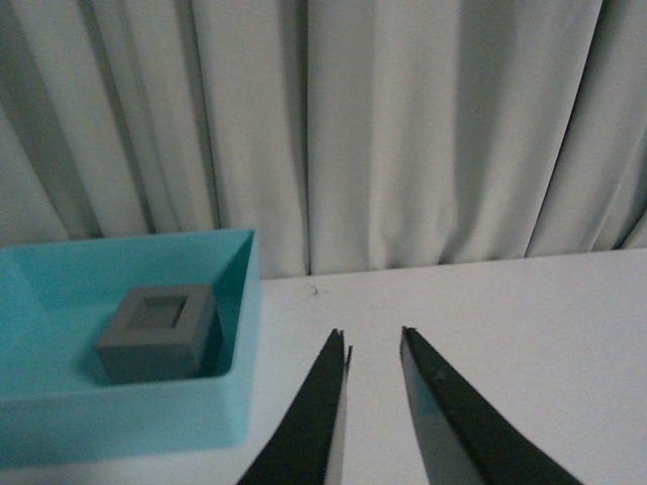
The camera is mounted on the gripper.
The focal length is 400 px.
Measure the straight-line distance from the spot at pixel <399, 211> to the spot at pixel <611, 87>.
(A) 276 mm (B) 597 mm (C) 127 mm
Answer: (A)
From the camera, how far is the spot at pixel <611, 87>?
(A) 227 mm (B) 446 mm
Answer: (B)
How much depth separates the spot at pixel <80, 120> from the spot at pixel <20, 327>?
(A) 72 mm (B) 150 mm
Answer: (A)
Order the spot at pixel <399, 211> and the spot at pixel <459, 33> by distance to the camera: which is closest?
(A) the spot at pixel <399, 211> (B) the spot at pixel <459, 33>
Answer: (B)
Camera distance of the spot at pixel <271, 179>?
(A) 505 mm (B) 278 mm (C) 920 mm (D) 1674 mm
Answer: (A)
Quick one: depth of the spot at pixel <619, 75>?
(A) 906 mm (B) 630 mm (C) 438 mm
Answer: (C)
